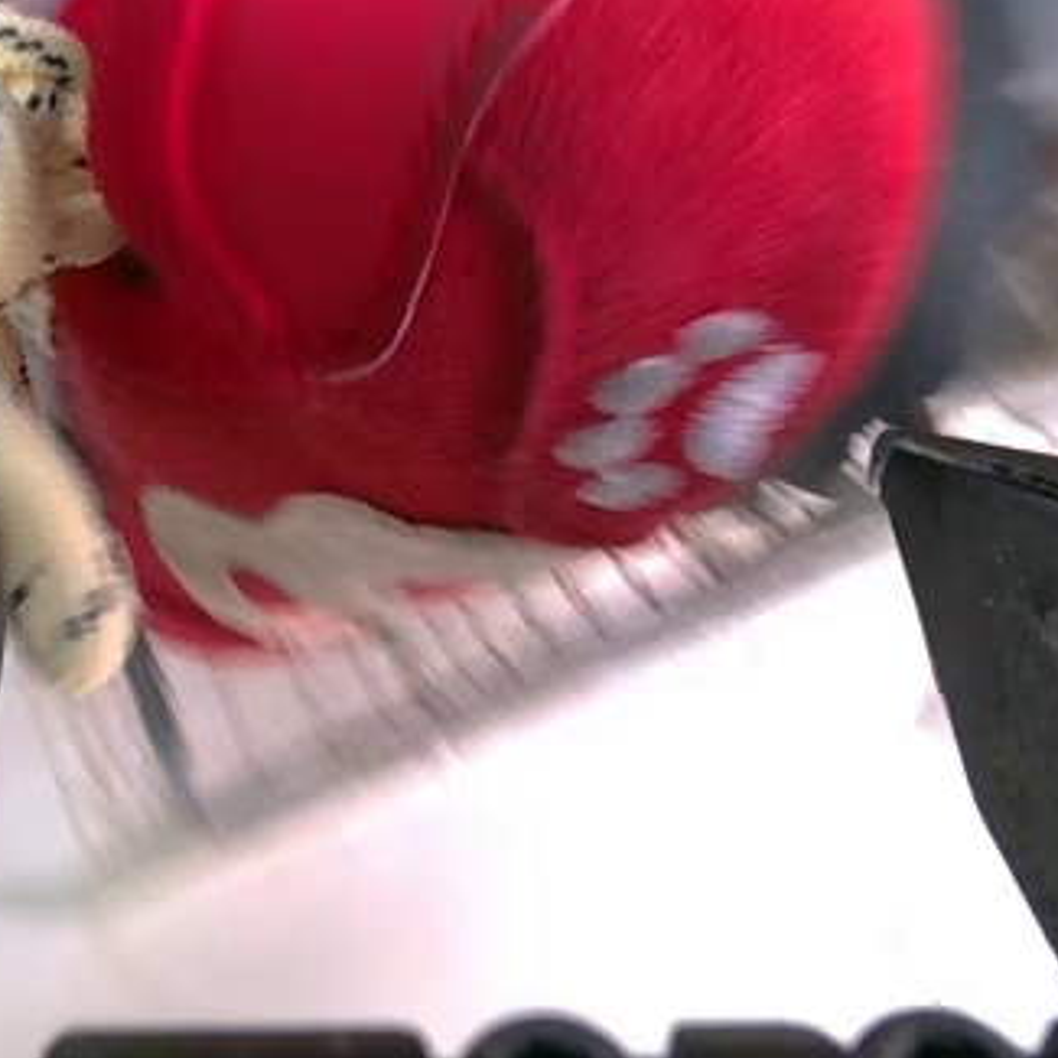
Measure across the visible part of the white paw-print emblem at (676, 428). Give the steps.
Real size ≈ 1.7 cm
Opposite edges: (581, 488), (802, 350)
Size in the image = √((802 - 581)² + (488 - 350)²) = 261 px
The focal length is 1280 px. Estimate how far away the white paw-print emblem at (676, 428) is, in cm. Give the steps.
Distance = focal length × real size / size in the image = 1280 × 1.7 / 261 = 8.3 cm
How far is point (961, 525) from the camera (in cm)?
9.1
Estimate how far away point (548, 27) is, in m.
0.08
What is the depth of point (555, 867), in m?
0.24
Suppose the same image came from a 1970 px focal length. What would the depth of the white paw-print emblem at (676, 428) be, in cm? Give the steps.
Distance = focal length × real size / size in the image = 1970 × 1.7 / 261 = 12.8 cm
